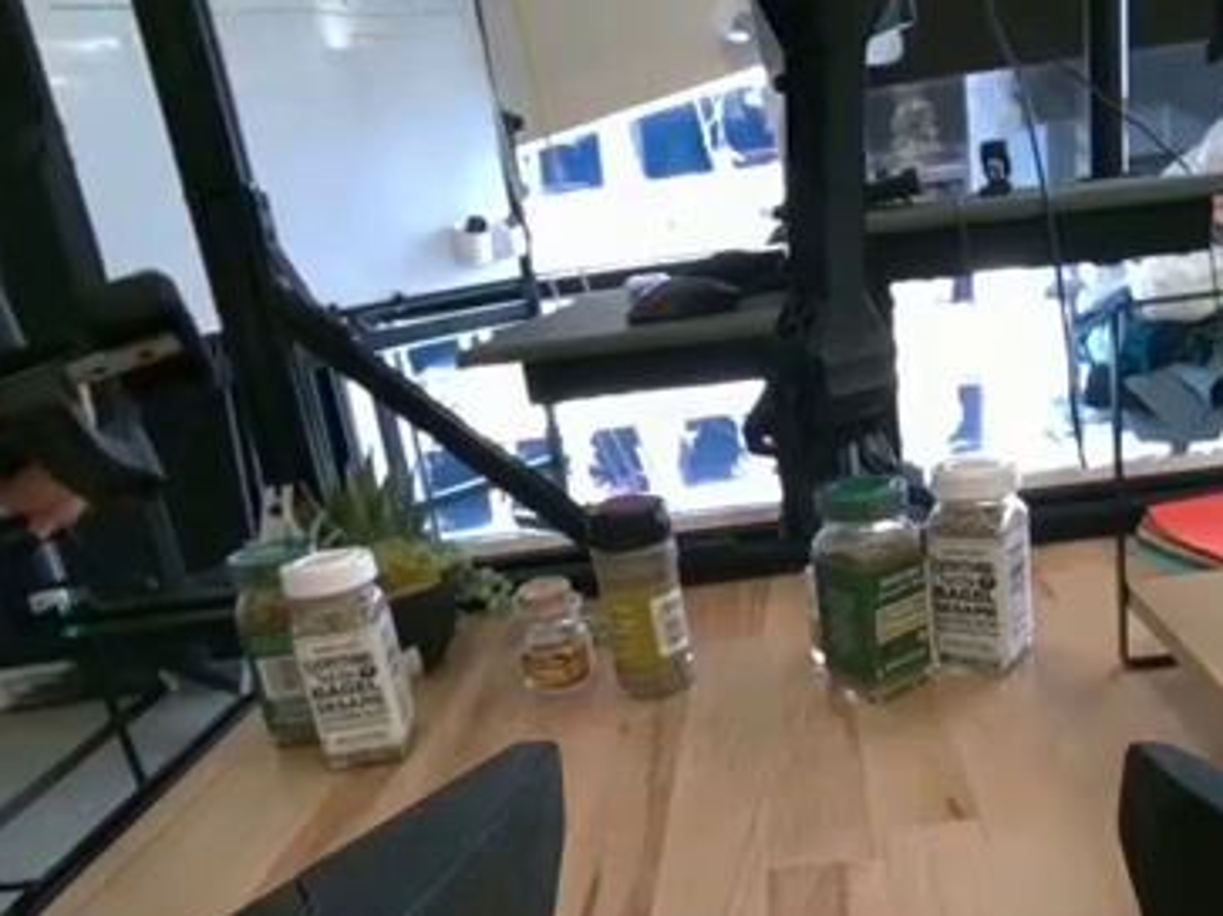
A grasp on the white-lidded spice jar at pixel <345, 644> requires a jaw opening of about 4.9 cm.
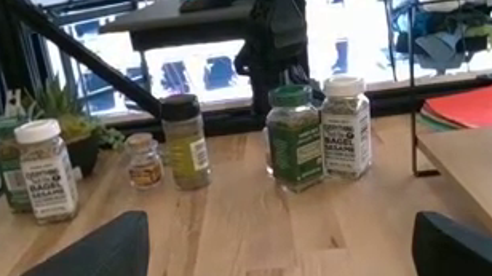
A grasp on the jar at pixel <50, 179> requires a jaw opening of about 4.8 cm.
